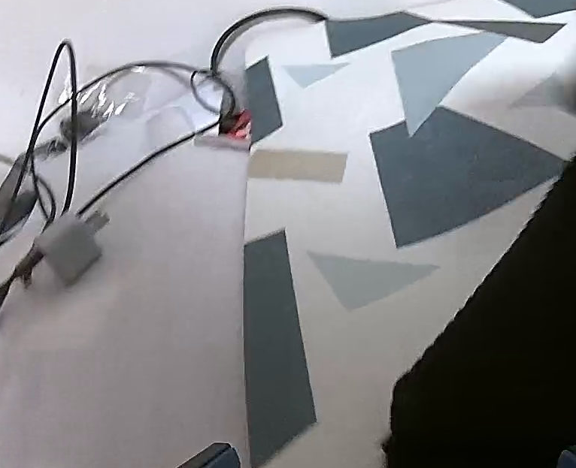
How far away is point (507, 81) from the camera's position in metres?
0.38

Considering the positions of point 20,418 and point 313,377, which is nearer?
point 313,377

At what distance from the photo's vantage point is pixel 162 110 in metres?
0.58

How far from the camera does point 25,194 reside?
0.54 m

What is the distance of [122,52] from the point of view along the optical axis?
623mm

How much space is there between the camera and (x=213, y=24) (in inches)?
23.60

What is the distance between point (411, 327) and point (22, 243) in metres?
0.38

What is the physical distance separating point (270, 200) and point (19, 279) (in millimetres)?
210

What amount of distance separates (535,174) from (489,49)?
0.20 metres

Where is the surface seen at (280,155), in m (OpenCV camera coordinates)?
(-0.006, -0.055, 0.397)

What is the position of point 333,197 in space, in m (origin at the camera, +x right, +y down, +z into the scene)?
(0.026, -0.022, 0.331)

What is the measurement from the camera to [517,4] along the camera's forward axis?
50.9cm

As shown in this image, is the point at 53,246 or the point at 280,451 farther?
the point at 53,246

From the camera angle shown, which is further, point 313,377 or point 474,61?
point 474,61

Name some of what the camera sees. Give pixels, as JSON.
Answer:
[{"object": "patterned sheet", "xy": [465, 283]}]

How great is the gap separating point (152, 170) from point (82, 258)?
4.50 inches

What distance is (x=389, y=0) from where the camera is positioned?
0.57 meters

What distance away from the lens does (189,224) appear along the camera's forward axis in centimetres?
37.2
